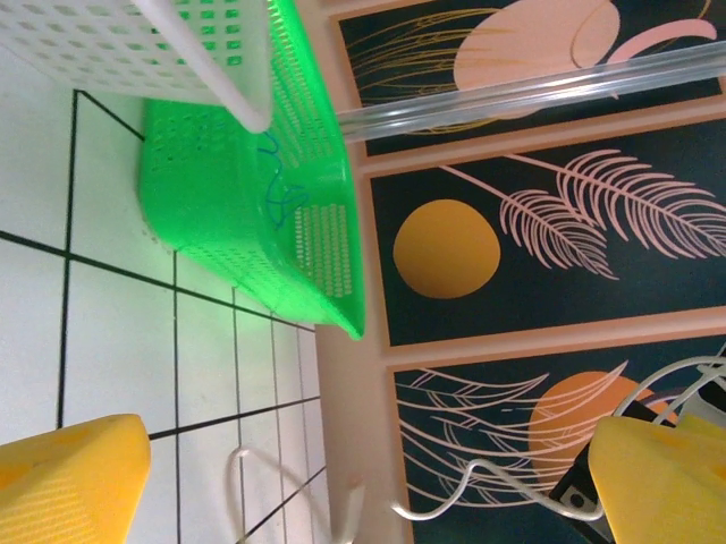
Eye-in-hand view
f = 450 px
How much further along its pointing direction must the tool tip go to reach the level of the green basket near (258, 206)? about 0.17 m
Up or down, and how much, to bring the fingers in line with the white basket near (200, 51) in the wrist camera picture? up by 0.07 m
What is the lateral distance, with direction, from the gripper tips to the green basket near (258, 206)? left by 0.06 m
